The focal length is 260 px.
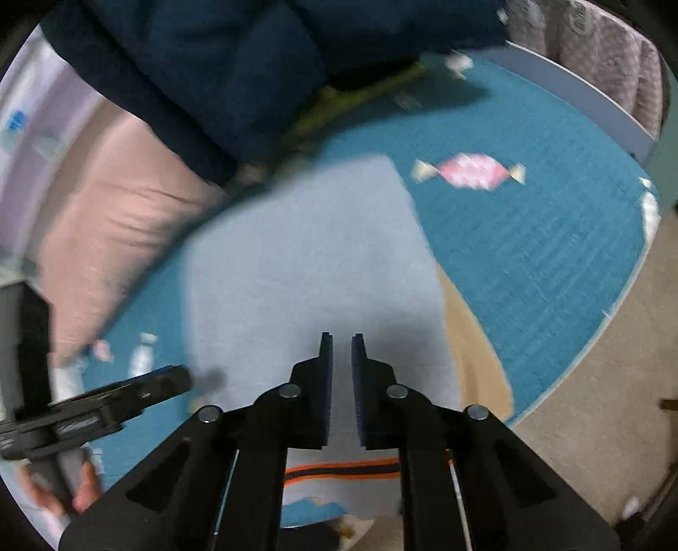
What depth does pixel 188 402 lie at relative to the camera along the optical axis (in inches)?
10.48

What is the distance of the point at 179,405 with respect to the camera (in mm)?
269

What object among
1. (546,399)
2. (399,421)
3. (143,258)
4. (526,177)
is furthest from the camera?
(143,258)

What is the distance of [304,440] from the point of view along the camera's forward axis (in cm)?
6.6

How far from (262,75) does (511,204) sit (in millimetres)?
287

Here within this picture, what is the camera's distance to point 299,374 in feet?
0.31

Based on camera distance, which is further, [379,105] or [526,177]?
[379,105]

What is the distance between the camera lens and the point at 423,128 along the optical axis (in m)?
0.30

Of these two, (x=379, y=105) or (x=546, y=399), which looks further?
(x=379, y=105)

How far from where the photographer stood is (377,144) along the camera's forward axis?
12.51 inches

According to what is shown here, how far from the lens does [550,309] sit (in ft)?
0.61

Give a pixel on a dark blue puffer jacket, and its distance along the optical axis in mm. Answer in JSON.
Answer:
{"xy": [253, 64], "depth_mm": 172}

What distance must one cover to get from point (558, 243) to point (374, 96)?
0.36 m

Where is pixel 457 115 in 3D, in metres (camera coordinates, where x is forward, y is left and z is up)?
(0.295, -0.170, 0.231)

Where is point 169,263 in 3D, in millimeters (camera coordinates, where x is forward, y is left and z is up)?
(379, 288, 23)

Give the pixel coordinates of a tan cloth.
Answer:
(478, 351)

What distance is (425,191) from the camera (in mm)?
271

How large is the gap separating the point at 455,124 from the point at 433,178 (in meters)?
0.11

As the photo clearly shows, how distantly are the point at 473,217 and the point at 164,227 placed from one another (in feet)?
1.33
